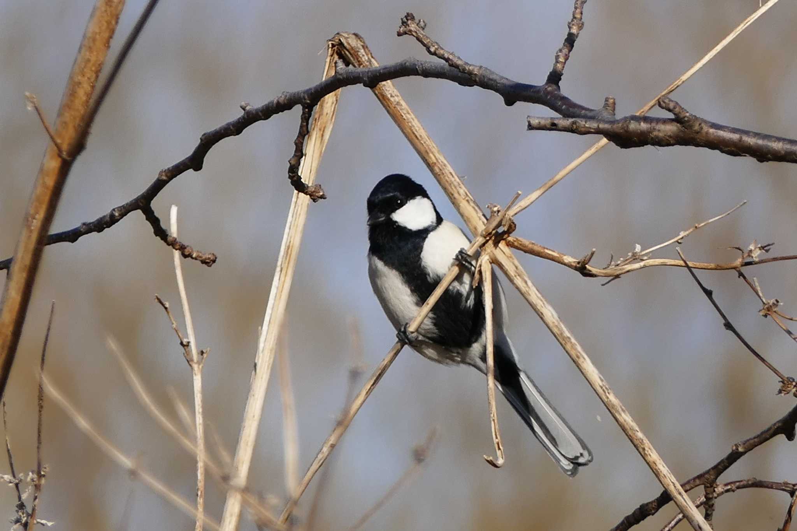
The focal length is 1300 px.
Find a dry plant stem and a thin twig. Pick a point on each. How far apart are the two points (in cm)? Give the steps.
Dry plant stem: at (372, 384), depth ≈ 52.3 cm
Thin twig: at (491, 362), depth ≈ 49.9 cm
Gap in the image plane ≈ 4.7 cm
Depth gap = 52.3 − 49.9 = 2.4 cm
Total distance = √(gap in the image plane² + depth gap²) = √(4.7² + 2.4²) = 5.3 cm
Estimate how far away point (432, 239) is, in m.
0.776
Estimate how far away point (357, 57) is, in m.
0.587
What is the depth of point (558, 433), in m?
0.751
